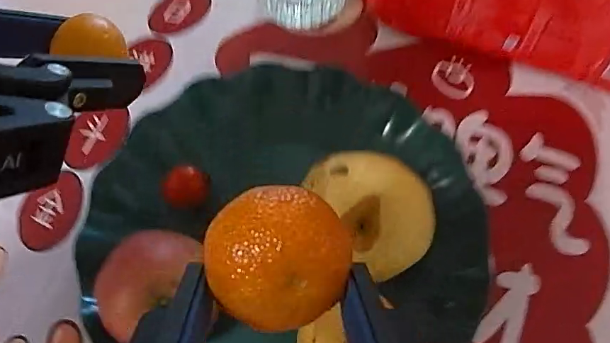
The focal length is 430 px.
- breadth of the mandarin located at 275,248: 3.8 centimetres
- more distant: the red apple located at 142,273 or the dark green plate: The dark green plate
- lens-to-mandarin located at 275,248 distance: 10.1 centimetres
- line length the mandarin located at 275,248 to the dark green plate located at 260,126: 18.7 centimetres
